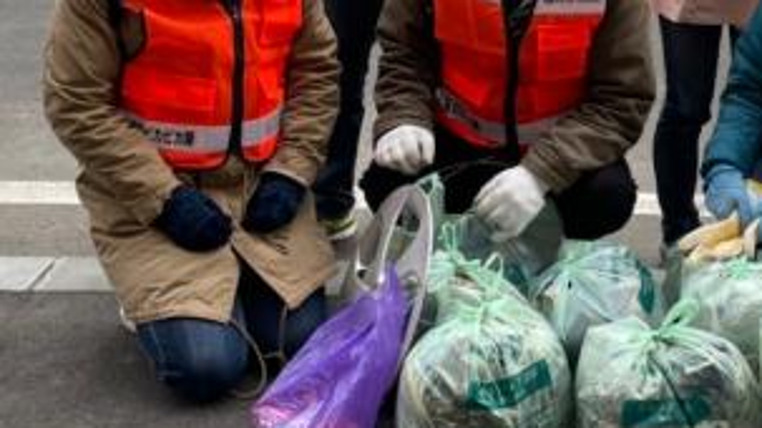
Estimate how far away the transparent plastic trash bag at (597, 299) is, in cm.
302.9
